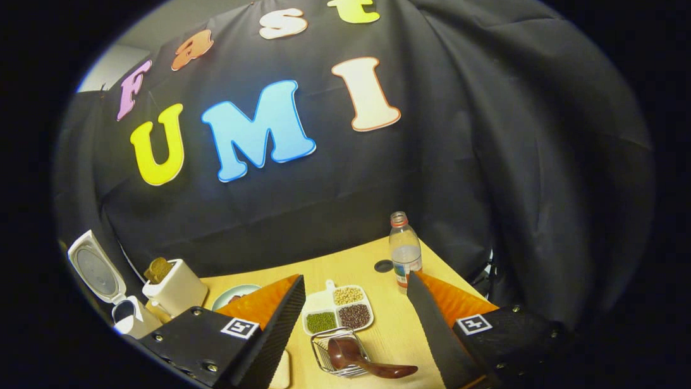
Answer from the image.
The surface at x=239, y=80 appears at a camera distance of 53.1 cm.
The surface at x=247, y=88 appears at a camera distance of 54.5 cm.
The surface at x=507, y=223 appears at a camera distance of 52.8 cm.
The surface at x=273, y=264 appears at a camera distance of 68.8 cm.
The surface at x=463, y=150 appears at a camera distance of 59.5 cm.
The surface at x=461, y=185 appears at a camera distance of 62.1 cm.
